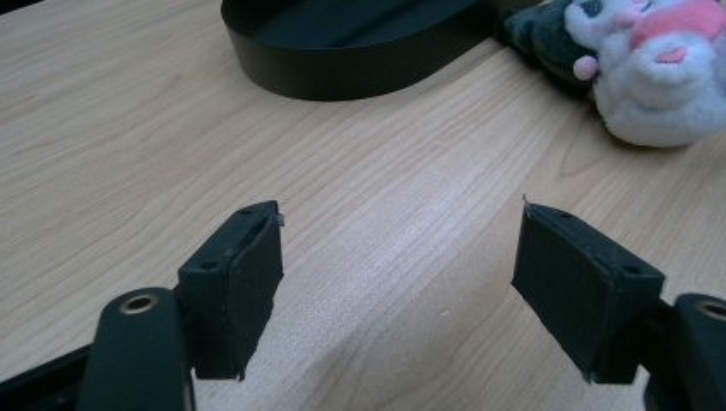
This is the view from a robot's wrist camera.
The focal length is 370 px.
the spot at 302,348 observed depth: 124 mm
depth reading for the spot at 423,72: 212 mm
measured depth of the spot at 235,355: 73 mm
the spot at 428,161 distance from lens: 173 mm
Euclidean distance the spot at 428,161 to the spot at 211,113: 127 mm
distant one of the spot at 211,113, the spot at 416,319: the spot at 211,113
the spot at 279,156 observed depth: 184 mm
